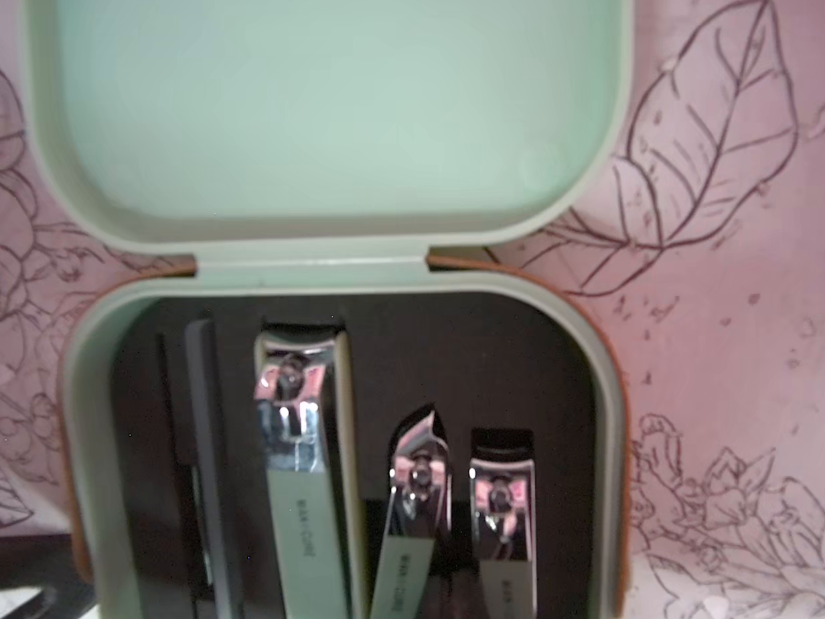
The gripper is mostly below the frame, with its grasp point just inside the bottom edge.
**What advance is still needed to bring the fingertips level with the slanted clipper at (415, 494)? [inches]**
The slanted clipper at (415, 494): 0.2 inches.

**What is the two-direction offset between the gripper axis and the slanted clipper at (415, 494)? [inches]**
The gripper should go 0.3 inches left and 0.9 inches up.

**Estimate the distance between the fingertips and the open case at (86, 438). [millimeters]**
About 81 millimeters from the open case at (86, 438).

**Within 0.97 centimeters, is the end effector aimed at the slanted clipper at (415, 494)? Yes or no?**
no

